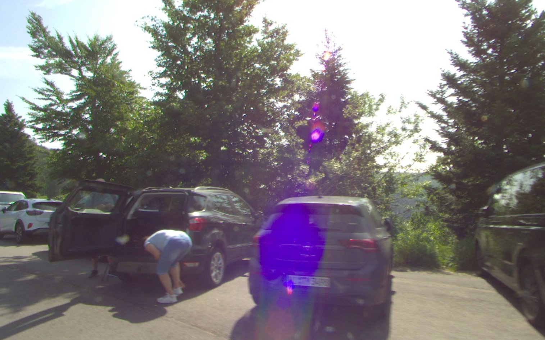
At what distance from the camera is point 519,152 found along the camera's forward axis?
340 inches

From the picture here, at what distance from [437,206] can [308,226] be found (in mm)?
12202

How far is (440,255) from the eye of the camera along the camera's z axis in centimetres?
794

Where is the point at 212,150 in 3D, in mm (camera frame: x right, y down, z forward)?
(-1982, -600, 12014)

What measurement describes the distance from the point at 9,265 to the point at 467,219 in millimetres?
13731

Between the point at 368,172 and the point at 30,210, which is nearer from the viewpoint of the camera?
the point at 368,172

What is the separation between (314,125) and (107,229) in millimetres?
11344

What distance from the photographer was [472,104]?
11755mm

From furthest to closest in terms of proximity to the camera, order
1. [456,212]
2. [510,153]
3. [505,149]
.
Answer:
1. [456,212]
2. [505,149]
3. [510,153]

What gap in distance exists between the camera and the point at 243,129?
1216cm

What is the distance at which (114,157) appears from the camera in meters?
16.2

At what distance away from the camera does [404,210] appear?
44.0ft

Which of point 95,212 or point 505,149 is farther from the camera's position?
point 505,149

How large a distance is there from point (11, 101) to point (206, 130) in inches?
1625

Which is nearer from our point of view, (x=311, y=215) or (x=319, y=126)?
(x=311, y=215)

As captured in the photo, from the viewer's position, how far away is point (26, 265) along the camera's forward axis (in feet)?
25.2

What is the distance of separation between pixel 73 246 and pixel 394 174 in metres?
9.55

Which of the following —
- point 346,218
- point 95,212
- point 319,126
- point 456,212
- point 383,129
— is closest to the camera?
point 346,218

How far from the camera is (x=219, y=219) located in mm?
5972

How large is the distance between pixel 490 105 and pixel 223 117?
8007 mm

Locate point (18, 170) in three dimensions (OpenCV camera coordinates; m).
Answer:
(-26.42, 0.11, 39.21)

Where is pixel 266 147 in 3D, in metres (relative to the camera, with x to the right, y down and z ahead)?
(-0.20, -0.83, 13.42)

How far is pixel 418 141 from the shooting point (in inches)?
454
